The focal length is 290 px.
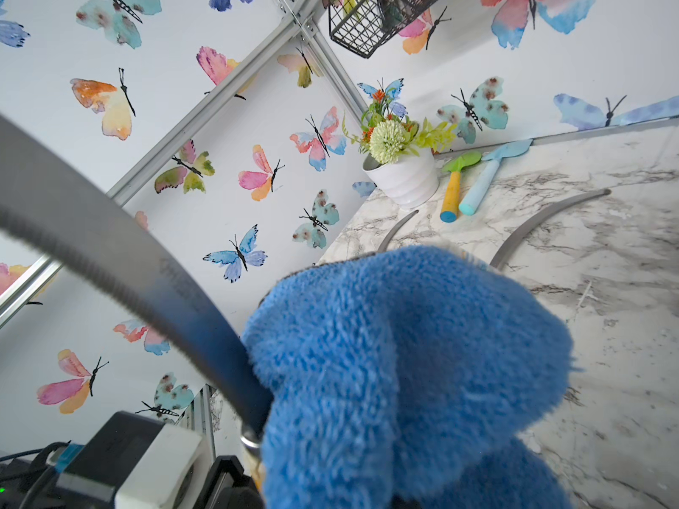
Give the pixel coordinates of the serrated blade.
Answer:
[78,219]

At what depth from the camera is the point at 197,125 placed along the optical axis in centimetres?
56.4

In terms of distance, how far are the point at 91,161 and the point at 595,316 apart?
0.791 meters

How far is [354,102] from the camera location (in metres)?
0.727

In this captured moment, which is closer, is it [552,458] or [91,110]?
[552,458]

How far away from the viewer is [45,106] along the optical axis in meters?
0.494

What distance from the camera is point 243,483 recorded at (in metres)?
0.177

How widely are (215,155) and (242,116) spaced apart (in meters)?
0.105

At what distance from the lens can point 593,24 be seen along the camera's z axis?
1.163ft

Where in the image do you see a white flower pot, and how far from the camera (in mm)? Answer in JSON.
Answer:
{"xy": [405, 181], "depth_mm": 523}

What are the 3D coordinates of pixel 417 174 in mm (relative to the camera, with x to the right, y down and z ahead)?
(142, -136, 521)

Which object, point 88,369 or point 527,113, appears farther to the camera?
point 88,369

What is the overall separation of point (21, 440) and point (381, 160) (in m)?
0.828

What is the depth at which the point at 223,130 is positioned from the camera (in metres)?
0.630

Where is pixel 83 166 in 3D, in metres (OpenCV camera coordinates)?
(-0.487, -0.155, 0.529)

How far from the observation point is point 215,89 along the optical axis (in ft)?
1.852

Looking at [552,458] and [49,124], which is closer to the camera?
[552,458]

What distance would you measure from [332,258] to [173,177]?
0.383 meters

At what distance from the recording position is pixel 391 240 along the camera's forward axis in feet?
1.831

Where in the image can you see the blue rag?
(409, 374)
